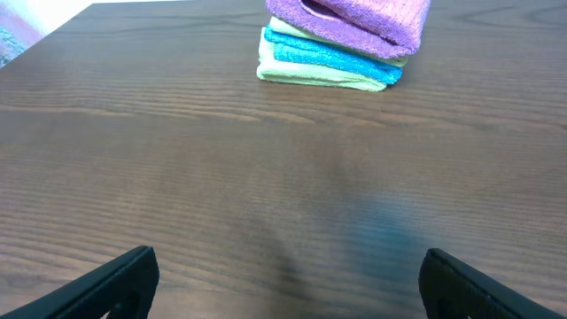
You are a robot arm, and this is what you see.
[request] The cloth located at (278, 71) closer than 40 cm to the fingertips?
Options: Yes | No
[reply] Yes
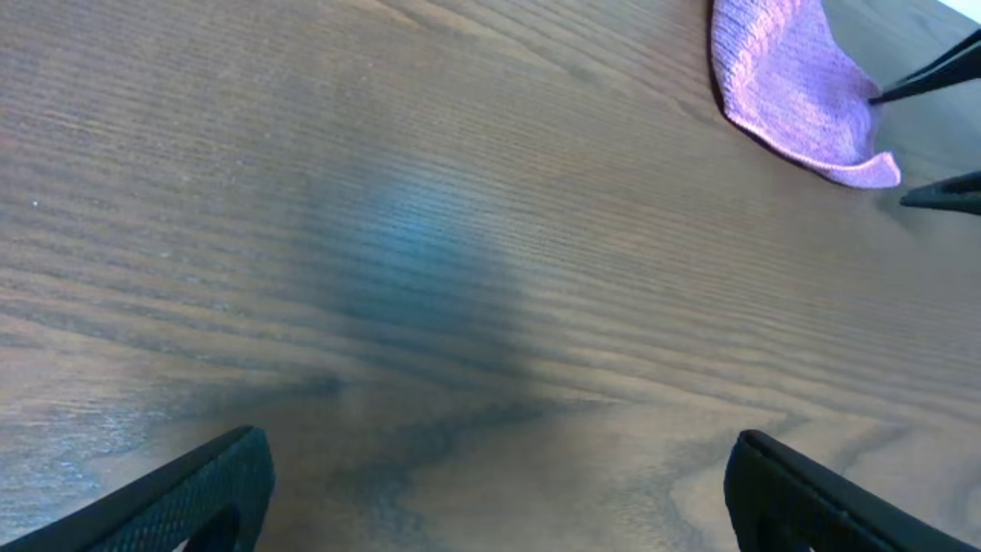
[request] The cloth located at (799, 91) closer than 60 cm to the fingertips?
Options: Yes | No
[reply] Yes
